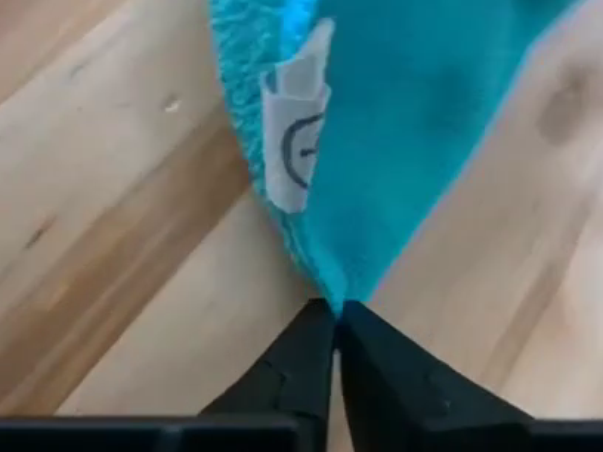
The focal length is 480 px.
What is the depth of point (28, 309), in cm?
8.8
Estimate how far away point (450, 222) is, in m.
0.138
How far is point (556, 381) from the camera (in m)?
0.159
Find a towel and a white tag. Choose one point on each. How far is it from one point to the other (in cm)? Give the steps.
Towel: pixel (370, 56), depth ≈ 12.4 cm
White tag: pixel (293, 105), depth ≈ 9.5 cm
Offset across the image ≈ 2.9 cm
Depth offset = 12.4 − 9.5 = 2.9 cm
Distance = √(offset across the image² + depth offset²) = √(2.9² + 2.9²) = 4.1 cm
